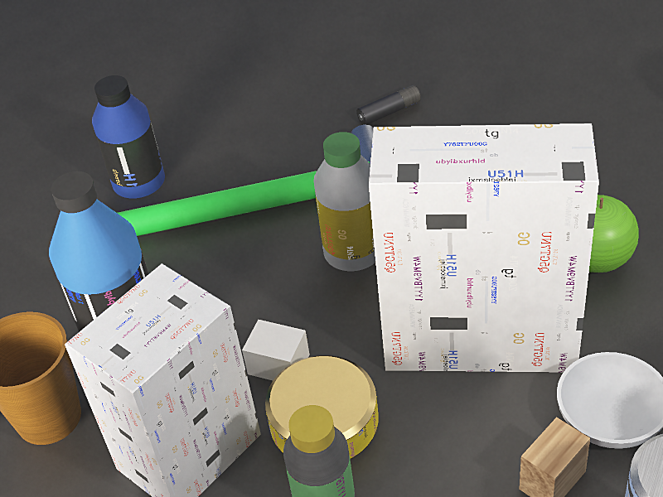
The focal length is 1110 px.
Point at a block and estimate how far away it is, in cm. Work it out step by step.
Location: (273, 349)
Endpoints: (269, 379), (282, 324)
Span in the image = √((282 - 269)² + (379 - 324)²) = 57 px
Actual span ≈ 4.6 cm
Depth = focal length · actual span / span in the image = 1110 · 4.6 / 57 = 89.6 cm
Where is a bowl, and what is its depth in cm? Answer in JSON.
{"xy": [612, 399], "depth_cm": 85.5}
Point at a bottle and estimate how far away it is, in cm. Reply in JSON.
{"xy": [345, 204], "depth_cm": 91.9}
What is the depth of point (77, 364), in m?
0.753
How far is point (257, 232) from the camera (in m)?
1.022
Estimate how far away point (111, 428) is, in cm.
79.5
